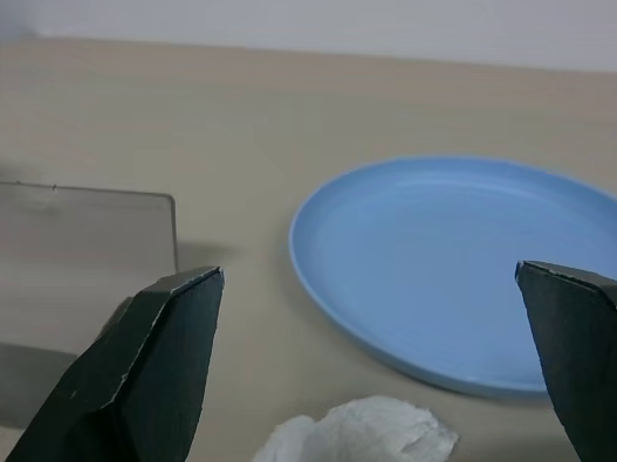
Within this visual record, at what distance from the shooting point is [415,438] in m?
0.150

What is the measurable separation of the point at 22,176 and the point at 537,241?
37.0cm

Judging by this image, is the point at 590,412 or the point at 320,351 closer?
the point at 590,412

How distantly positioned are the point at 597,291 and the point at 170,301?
2.79 inches

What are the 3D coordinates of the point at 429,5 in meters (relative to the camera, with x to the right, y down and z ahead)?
(0.161, -0.301, 0.608)

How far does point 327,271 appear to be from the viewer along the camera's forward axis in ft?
0.788

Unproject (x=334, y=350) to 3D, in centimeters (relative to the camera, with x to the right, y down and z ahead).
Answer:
(1.1, 5.2, 20.3)

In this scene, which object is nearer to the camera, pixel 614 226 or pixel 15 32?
pixel 614 226

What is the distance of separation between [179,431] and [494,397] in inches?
5.48

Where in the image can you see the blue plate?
(485, 253)

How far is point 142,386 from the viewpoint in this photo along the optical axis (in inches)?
2.50

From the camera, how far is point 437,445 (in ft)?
0.494

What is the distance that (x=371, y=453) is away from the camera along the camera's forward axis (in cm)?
14.7

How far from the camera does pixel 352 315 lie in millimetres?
216

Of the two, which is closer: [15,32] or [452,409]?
[452,409]

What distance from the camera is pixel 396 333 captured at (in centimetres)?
20.8

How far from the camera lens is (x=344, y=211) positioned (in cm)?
29.0

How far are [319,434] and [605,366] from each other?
103 millimetres
